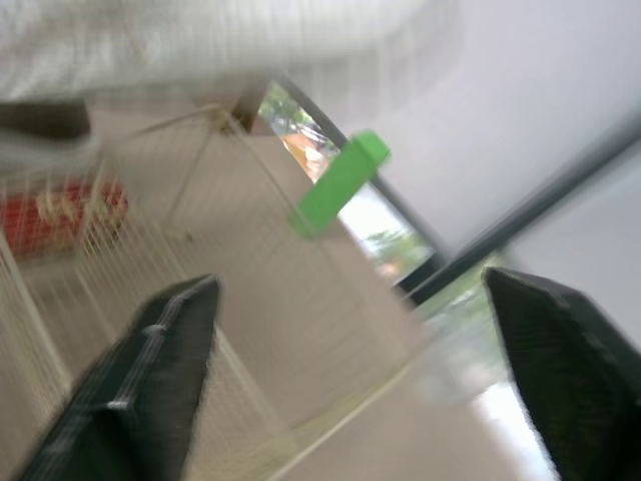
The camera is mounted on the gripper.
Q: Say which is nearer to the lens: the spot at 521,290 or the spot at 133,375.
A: The spot at 133,375, I think.
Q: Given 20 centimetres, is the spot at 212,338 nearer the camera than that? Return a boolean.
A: True
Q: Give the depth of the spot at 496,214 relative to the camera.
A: Close to 67.4 centimetres.
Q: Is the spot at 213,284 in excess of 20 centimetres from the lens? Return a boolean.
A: False
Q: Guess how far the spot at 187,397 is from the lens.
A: The depth is 7.6 centimetres.
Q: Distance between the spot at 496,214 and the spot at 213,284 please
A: It comes to 66.9 centimetres.
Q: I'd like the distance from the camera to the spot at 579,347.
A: Estimated at 6.6 centimetres.
